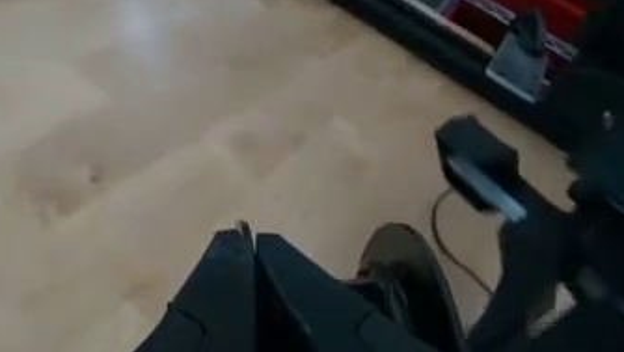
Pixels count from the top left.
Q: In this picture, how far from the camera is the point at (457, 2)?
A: roughly 187 centimeters
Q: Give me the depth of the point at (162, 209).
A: roughly 28 centimeters
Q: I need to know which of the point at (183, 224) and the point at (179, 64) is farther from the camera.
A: the point at (179, 64)
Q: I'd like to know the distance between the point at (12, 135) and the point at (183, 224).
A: roughly 9 centimeters
